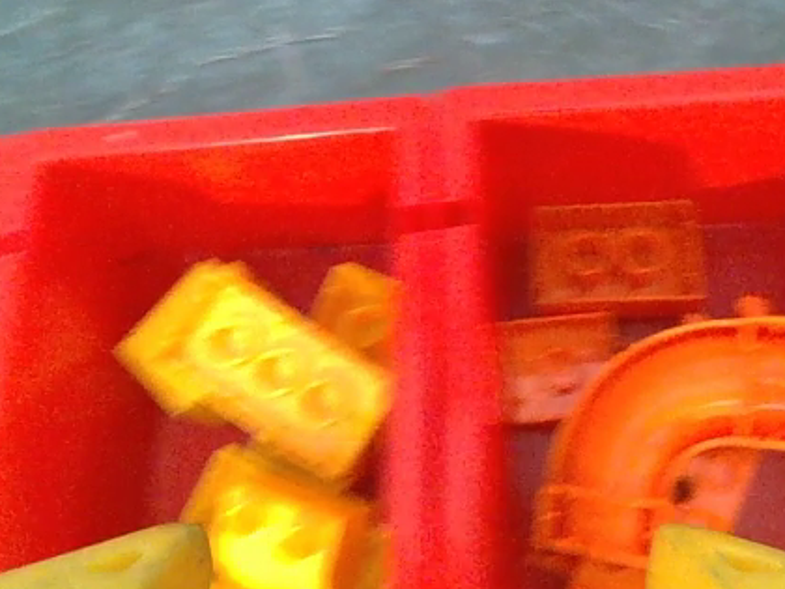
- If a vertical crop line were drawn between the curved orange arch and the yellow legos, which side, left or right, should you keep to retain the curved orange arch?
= right
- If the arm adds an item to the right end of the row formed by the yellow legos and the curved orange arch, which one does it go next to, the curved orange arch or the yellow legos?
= the curved orange arch
